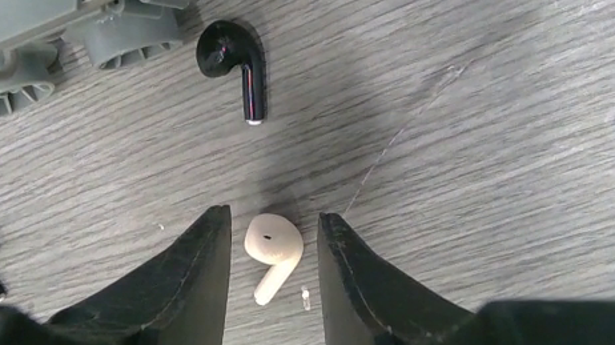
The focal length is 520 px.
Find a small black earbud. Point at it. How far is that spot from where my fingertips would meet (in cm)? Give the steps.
Where the fingertips would meet: pixel (271, 227), depth ≈ 14.9 cm
Small black earbud: pixel (228, 45), depth ≈ 15.0 cm
Forward = object depth − fingertip depth = 15.0 − 14.9 = 0.1 cm
Right of the fingertips ≈ -1.3 cm
Down from the fingertips ≈ -5.2 cm
Straight-line distance = √(forward² + right² + down²) = √(0.1² + (-1.3)² + (-5.2)²) = 5.4 cm
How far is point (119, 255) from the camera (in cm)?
18.5
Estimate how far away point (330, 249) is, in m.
0.114
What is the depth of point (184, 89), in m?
0.167
